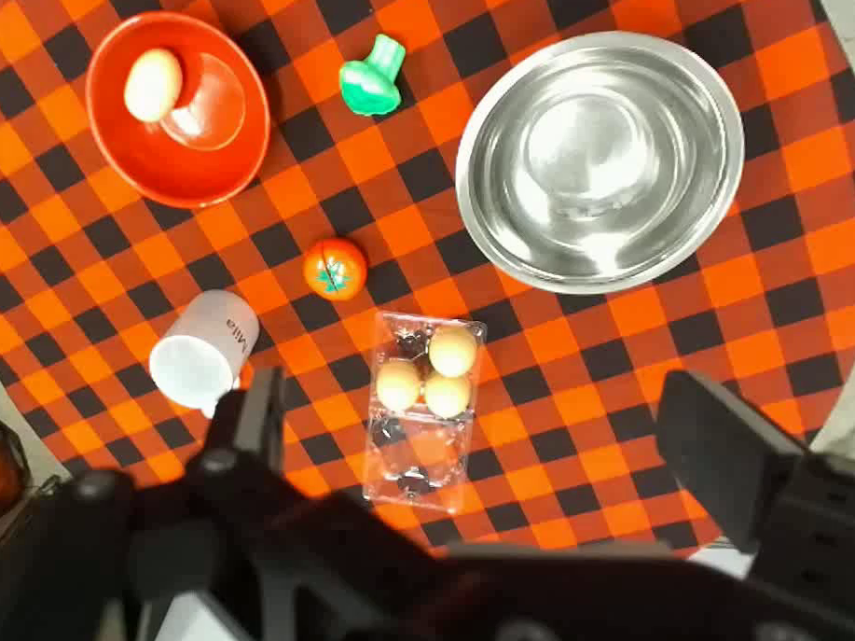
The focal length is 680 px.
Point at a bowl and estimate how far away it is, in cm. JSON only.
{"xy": [601, 146], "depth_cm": 56.3}
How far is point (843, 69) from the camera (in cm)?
50.9
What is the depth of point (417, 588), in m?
0.082
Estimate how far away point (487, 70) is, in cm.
55.8
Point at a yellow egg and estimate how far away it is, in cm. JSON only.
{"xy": [398, 382], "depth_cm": 65.3}
